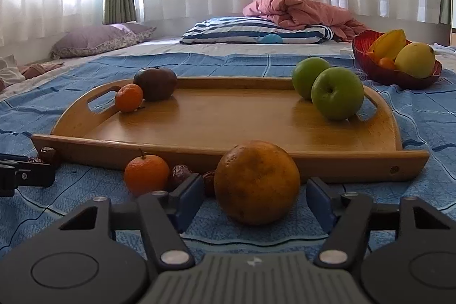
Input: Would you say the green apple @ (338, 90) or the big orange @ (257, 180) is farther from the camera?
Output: The green apple is further away.
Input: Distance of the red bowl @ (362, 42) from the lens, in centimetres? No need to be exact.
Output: Its depth is about 58cm.
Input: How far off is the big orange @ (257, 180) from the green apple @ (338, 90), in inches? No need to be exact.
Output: My estimate is 6in.
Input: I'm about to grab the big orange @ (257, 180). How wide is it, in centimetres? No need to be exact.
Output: I'd put it at 5cm.
